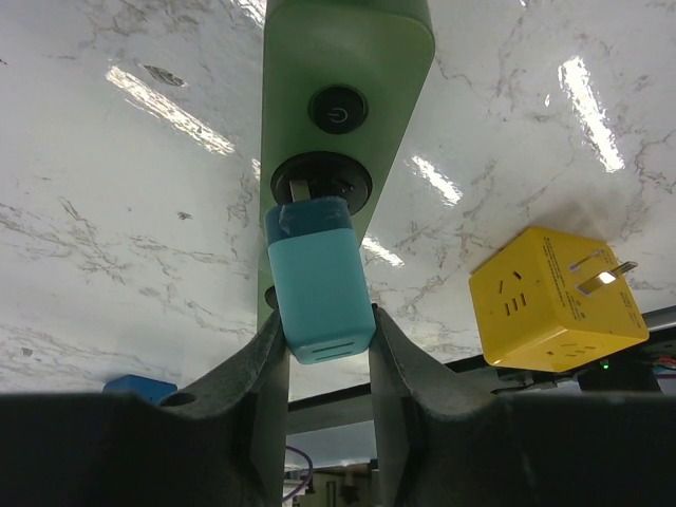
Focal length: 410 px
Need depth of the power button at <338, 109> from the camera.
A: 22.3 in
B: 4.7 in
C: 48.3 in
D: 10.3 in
B
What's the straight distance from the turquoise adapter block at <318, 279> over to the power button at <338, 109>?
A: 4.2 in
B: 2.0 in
B
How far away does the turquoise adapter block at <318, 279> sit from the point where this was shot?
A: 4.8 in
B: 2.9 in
A
